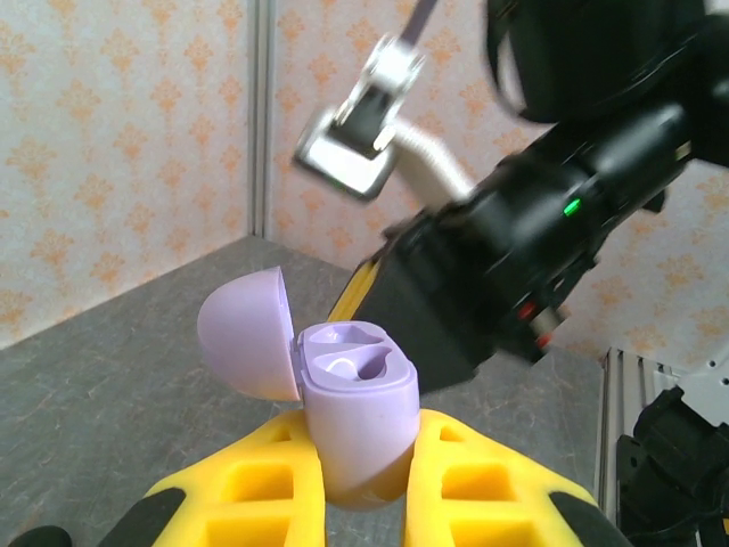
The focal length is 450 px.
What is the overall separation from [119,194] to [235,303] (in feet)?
2.323

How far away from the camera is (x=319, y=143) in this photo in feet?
0.585

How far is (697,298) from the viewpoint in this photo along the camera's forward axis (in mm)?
654

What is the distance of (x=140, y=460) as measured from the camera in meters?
0.453

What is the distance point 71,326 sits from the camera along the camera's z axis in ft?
2.043

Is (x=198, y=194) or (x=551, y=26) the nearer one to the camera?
(x=551, y=26)

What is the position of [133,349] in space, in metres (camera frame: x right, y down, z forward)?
(-0.302, 0.100, 0.598)

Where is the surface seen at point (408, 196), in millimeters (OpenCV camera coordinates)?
(89, -141, 812)

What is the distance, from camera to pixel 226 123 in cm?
82.6

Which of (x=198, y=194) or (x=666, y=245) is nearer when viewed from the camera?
(x=666, y=245)

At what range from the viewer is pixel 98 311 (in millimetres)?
659

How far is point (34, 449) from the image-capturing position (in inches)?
17.72

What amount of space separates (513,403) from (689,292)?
0.325m

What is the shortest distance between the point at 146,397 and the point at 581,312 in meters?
0.663

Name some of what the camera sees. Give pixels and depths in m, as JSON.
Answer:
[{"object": "lavender round plastic charging case", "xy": [355, 413], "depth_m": 0.070}]

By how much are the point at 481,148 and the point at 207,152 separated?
1.578ft

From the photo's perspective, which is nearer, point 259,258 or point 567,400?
point 567,400

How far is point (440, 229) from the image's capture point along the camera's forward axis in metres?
0.175
